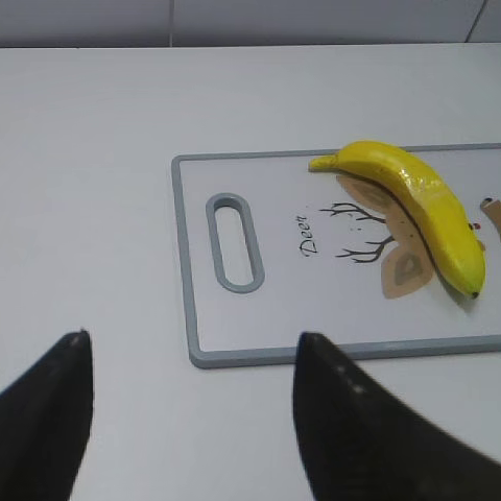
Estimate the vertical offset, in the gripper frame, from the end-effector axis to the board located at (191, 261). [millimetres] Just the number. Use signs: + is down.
100

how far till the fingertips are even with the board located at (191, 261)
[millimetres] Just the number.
297

